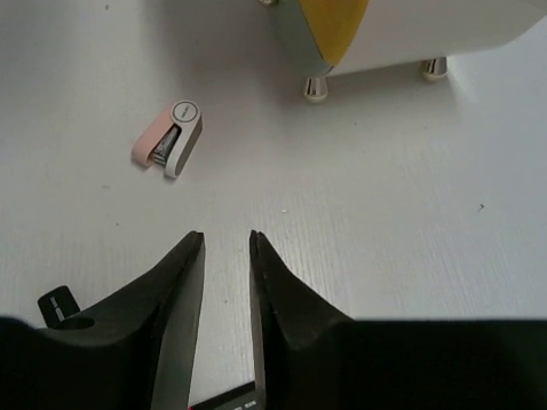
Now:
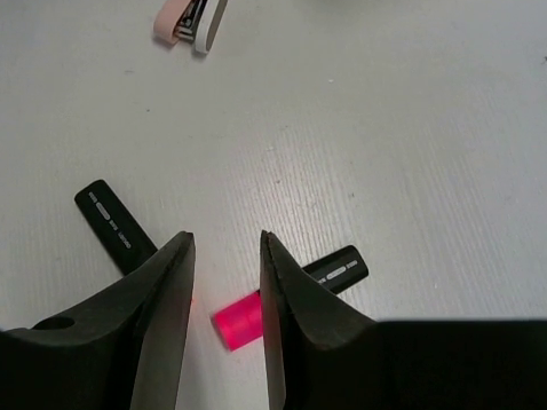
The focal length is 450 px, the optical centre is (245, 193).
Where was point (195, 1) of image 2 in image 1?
[169, 133]
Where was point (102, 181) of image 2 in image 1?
[65, 287]
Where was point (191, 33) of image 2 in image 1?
[164, 160]
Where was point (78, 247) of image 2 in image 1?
hidden
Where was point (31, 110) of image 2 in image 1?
[14, 215]
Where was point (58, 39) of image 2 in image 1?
[49, 153]
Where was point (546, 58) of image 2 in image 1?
[481, 206]
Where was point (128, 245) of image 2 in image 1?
hidden
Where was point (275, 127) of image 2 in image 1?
[229, 249]
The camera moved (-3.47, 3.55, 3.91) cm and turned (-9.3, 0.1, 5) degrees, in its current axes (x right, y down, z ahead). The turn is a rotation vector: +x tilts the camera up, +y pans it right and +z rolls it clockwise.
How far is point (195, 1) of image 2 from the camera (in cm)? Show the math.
In image 1: (169, 133)
Lens distortion: small
With the camera's turn undone = (169, 133) rotated by (9.3, -0.1, -5) degrees = (157, 64)
Shift in y = 64 - 1 = 63 px
Pixels from centre = 64 - 193 = -129 px
Depth = (focal length × move down - pixels from centre × move ahead) / shift = (450 × 3.55 - (-129) × 3.91) / 63 = (1597.5 - (-504.39)) / 63 = 2101.89 / 63 = 33.4 cm
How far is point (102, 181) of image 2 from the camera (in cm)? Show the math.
In image 1: (65, 287)
Lens distortion: small
With the camera's turn undone = (65, 287) rotated by (9.3, -0.1, -5) degrees = (74, 228)
Shift in y = 228 - 181 = 47 px
Pixels from centre = 228 - 193 = 35 px
Depth = (focal length × move down - pixels from centre × move ahead) / shift = (450 × 3.55 - 35 × 3.91) / 47 = (1597.5 - 136.85) / 47 = 1460.65 / 47 = 31.1 cm
